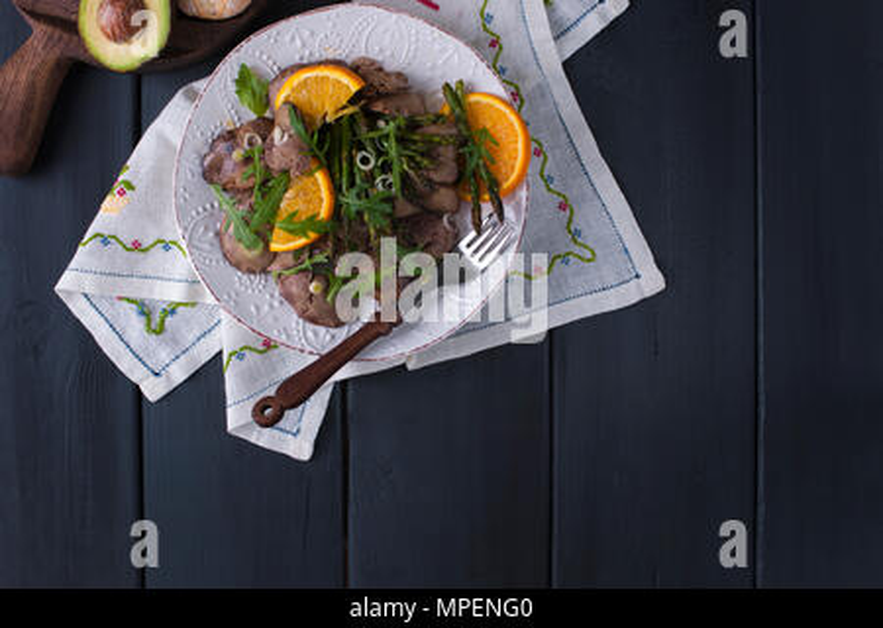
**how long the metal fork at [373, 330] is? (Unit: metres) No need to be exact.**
0.21 metres.

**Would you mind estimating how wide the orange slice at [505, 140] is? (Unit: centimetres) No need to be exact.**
6 centimetres.

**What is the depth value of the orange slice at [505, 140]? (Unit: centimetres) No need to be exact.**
75 centimetres.

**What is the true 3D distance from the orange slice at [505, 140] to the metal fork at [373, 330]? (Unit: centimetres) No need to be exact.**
15 centimetres.

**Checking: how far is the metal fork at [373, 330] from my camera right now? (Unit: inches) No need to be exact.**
29 inches.

